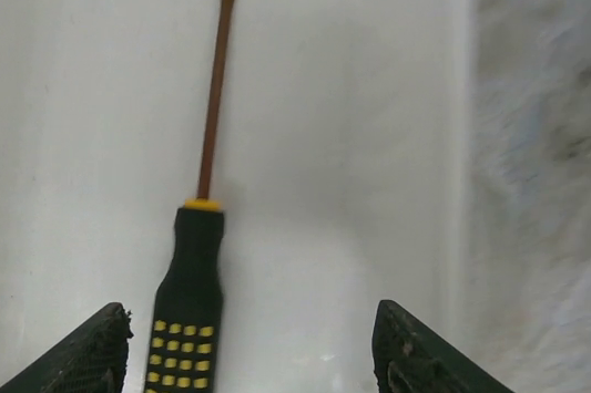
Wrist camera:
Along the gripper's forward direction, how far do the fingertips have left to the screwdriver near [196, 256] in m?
Approx. 0.058 meters.
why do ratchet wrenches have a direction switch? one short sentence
It lets you choose between tightening and loosening.
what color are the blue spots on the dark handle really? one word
Yellow
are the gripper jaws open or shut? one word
Open
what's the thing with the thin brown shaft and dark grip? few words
a screwdriver
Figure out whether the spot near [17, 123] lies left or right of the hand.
I'd say left.
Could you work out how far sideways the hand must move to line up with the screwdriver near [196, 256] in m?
Roughly 0.019 meters to the left.
